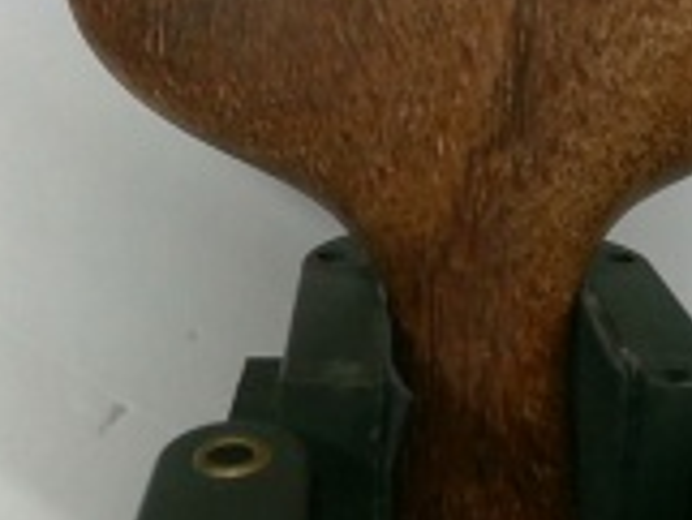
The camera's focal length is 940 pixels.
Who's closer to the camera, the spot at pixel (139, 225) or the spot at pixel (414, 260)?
The spot at pixel (414, 260).
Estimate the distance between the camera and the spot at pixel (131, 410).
15.9 centimetres.
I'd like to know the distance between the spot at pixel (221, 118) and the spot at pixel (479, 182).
2.2 centimetres.
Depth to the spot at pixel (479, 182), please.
7.4 centimetres.
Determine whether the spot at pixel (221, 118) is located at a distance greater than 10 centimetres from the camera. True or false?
False.
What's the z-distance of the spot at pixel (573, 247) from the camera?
7.6 centimetres.
